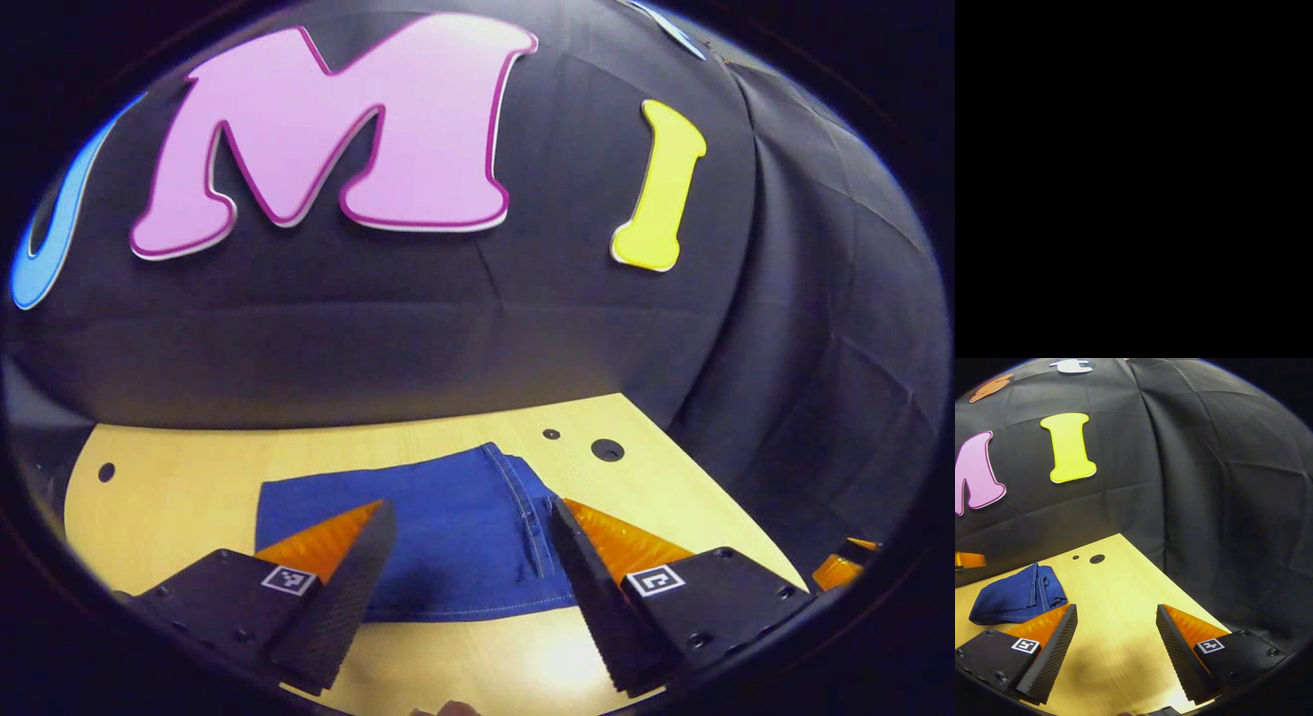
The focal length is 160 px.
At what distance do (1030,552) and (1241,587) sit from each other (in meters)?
0.908

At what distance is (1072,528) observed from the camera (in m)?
0.573

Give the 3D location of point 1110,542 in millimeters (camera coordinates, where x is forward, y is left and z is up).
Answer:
(627, 94, -26)

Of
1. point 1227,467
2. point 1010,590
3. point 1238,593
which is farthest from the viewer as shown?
point 1238,593

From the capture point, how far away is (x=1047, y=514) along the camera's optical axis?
1.617 feet

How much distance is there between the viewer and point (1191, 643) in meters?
0.074

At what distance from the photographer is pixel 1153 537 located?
2.425ft

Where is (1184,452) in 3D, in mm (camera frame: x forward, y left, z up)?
(516, -204, 367)

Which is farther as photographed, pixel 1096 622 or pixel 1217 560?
pixel 1217 560

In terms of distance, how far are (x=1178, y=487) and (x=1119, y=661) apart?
64.9cm

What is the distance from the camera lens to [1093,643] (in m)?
0.239

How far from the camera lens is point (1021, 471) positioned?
0.374 m

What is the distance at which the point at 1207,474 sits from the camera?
1.652ft

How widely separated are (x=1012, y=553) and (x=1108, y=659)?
54.3cm

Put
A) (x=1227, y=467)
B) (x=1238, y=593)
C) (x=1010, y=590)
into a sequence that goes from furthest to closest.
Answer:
(x=1238, y=593) > (x=1227, y=467) > (x=1010, y=590)

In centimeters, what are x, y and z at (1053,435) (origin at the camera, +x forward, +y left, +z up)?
(37.7, 25.2, 39.2)

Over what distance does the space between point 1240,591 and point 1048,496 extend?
0.889 m

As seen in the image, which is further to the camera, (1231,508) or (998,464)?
(1231,508)

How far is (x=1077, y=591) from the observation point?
0.395 metres

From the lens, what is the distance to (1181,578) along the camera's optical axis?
2.530 feet

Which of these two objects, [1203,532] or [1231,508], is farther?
[1203,532]

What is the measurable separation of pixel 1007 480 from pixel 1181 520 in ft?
2.213

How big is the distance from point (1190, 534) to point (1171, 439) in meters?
0.450
